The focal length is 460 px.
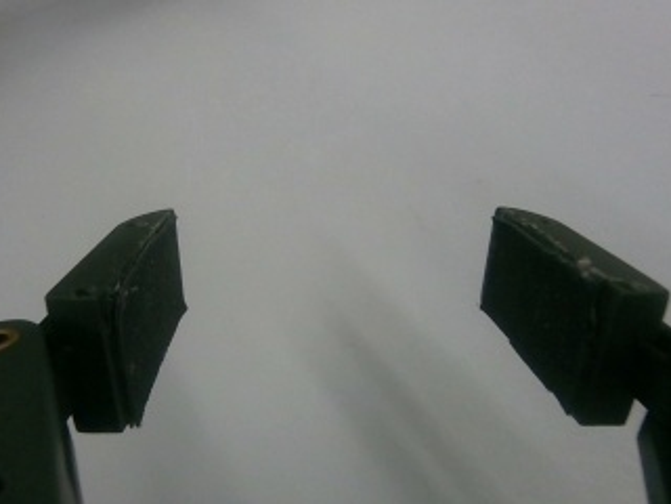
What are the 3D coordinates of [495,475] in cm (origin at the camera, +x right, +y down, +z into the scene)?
(4.8, 6.7, 14.1)

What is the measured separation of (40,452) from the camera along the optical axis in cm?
4.8

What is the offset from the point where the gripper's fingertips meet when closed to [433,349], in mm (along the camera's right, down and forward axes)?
(34, 28, 52)

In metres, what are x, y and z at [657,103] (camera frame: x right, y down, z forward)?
(0.148, -0.068, 0.221)

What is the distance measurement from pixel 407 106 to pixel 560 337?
181 mm

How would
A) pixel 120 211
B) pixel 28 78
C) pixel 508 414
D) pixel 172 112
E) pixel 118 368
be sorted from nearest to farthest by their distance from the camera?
pixel 118 368
pixel 508 414
pixel 120 211
pixel 172 112
pixel 28 78

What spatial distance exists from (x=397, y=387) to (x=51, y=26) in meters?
0.362

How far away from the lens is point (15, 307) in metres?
0.192

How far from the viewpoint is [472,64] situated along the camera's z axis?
0.251m

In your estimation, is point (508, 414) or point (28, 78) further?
point (28, 78)

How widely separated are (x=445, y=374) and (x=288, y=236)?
0.086 meters

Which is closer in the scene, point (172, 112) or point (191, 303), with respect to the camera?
point (191, 303)

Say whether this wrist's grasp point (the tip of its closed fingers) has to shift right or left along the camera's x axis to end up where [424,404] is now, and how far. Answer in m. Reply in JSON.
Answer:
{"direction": "right", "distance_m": 0.029}

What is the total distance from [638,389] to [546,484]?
0.262ft

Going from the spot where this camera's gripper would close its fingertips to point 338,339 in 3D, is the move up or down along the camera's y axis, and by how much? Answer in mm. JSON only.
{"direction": "down", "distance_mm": 26}

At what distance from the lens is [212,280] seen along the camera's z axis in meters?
0.190

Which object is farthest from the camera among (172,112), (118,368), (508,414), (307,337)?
(172,112)

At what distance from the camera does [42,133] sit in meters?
0.258

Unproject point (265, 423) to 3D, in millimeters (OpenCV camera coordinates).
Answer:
(-24, 59, 156)

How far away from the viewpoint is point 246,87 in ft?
0.857

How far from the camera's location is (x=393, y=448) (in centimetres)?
14.8

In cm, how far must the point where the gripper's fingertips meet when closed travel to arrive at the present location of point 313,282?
7.3

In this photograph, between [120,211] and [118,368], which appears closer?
[118,368]

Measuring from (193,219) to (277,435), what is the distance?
0.351 ft

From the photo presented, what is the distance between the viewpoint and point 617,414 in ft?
0.257

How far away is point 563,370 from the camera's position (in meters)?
0.080
